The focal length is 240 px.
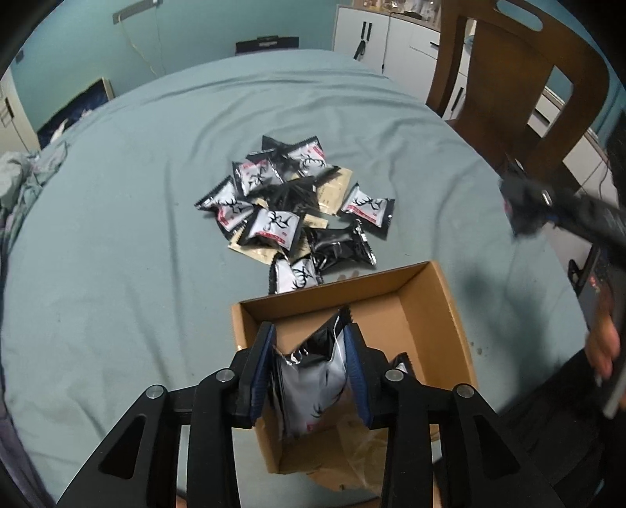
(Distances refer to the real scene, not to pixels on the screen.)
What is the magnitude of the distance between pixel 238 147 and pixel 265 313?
280 millimetres

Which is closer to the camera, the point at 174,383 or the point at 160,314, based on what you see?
the point at 174,383

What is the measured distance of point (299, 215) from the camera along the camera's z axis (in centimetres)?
26.1

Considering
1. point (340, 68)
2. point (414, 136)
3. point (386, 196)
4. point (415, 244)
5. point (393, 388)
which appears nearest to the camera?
point (393, 388)

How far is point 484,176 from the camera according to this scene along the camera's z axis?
38.1 cm

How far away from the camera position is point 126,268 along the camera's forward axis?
238 mm

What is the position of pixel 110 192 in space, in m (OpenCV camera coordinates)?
(-0.338, -0.126, 0.290)

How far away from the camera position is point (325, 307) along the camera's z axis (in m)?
0.23

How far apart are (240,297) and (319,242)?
0.10m

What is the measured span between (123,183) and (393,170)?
446mm

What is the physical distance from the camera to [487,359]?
0.741 feet

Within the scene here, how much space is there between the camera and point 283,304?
0.646 ft

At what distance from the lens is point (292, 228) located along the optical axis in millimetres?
255

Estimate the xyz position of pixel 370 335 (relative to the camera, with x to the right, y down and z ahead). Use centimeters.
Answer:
(6.0, 6.9, 23.4)

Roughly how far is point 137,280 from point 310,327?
0.21 m

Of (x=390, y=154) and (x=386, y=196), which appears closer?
(x=386, y=196)

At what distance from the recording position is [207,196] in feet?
0.86

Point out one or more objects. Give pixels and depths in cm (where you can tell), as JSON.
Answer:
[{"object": "bed sheet", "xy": [117, 234], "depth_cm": 25.7}, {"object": "open cardboard box", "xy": [438, 308], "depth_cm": 19.4}, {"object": "black-and-white snack packet", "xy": [313, 384], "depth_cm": 9.8}, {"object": "wooden chair", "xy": [520, 78]}]
